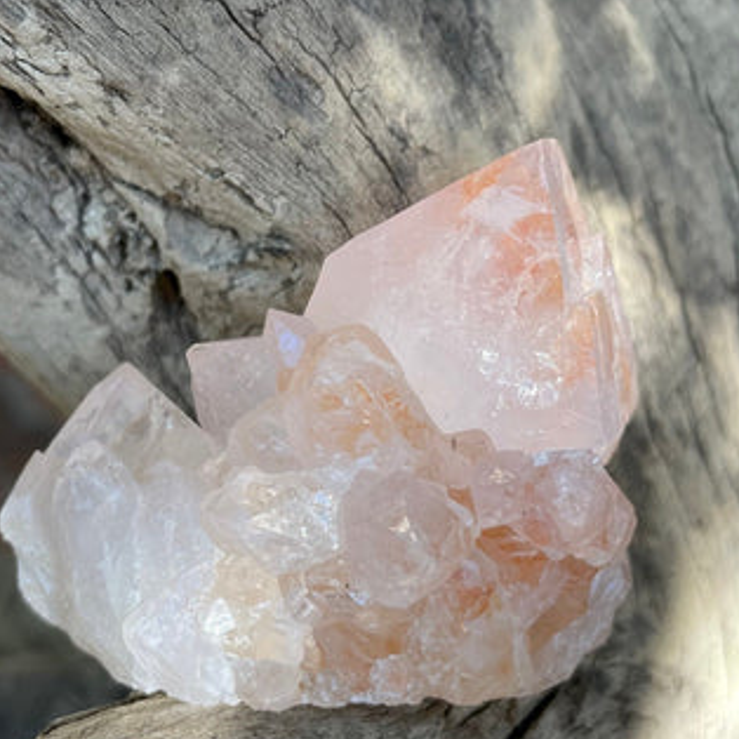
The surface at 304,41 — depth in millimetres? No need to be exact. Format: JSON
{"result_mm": 225}
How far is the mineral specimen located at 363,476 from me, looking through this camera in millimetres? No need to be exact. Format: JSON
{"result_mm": 224}
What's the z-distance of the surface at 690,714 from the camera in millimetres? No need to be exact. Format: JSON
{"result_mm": 265}
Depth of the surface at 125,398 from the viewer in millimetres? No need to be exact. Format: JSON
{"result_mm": 238}
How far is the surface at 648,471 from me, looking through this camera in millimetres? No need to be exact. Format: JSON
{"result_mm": 256}
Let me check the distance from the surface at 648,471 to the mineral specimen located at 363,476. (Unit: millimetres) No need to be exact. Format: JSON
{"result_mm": 48}
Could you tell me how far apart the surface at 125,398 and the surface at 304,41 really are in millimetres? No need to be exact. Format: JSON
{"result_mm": 47}
